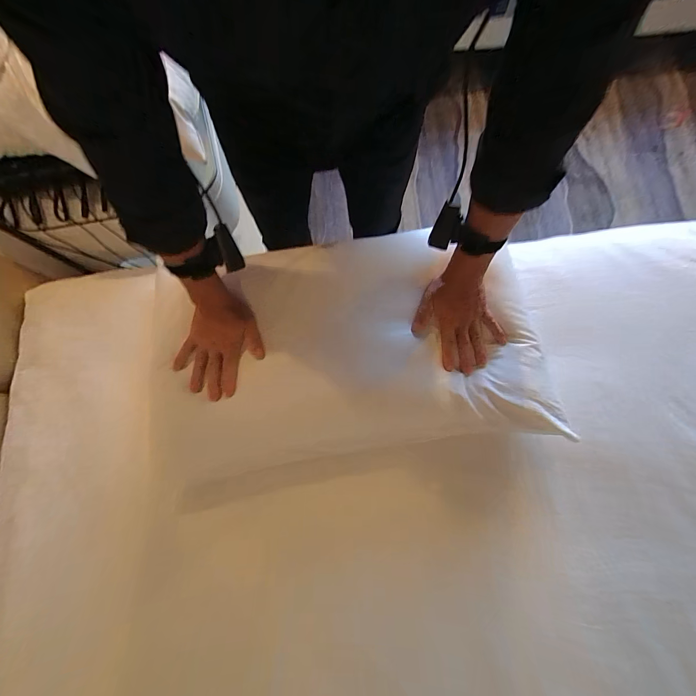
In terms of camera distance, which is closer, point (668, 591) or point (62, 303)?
point (668, 591)

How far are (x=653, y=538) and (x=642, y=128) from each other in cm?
172.6

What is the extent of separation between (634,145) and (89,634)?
240.3 cm

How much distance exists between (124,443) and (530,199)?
0.84 meters

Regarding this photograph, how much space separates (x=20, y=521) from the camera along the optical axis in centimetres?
61.8

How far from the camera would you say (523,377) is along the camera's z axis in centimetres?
55.2

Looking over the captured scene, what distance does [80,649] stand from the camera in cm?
56.6

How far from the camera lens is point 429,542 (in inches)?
25.66

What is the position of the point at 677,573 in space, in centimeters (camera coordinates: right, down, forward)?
(61.5, 42.2, 58.5)

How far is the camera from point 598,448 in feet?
2.12

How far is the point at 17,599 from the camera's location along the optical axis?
0.58 m

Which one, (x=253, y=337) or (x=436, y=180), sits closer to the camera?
(x=253, y=337)

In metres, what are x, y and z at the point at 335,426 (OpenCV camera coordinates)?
(-0.025, 0.153, 0.612)

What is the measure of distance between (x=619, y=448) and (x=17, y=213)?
1407 millimetres

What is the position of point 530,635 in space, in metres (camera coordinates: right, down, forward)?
(0.335, 0.528, 0.575)

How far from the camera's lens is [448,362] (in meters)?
0.57

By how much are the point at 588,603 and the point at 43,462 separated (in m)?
1.11

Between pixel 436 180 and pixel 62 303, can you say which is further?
pixel 436 180

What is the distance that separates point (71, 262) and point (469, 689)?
135.8cm

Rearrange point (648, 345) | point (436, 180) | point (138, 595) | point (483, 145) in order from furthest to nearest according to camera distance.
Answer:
point (436, 180), point (648, 345), point (138, 595), point (483, 145)

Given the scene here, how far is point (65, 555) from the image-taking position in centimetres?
60.7

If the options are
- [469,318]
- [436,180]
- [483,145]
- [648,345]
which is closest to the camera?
[483,145]

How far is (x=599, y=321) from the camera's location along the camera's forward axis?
28.12 inches
